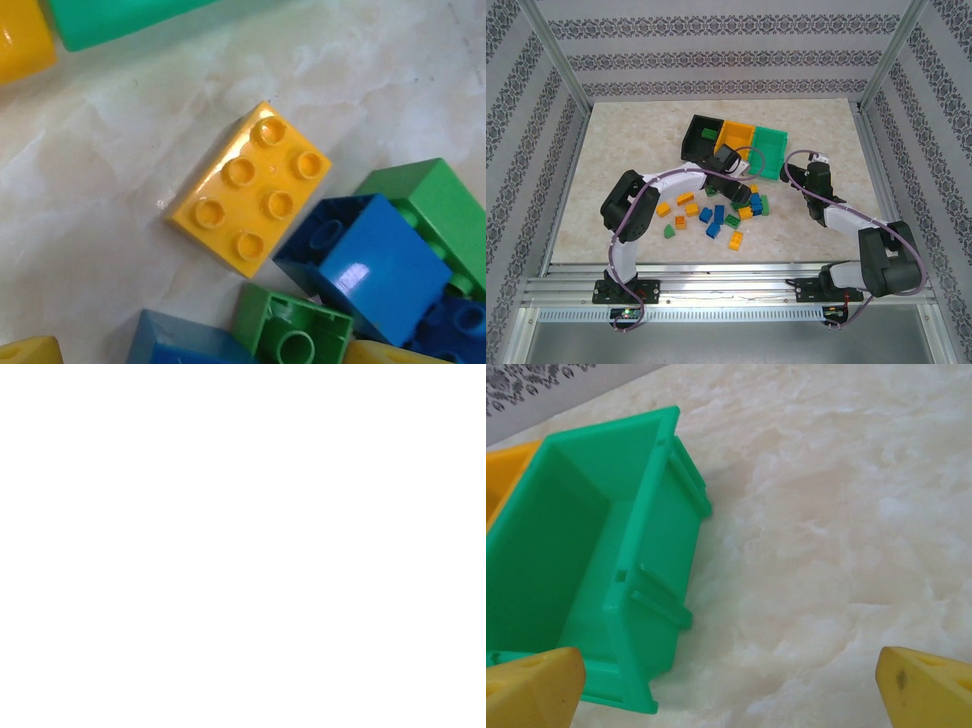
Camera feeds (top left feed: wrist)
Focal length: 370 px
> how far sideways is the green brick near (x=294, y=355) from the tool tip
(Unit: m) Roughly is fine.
right: 0.03 m
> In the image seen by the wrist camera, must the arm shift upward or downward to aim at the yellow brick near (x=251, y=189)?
up
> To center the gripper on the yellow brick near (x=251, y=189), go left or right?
right
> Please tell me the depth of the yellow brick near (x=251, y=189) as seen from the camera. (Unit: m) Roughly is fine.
around 0.11 m
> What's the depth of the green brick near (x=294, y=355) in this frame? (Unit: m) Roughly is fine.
around 0.12 m
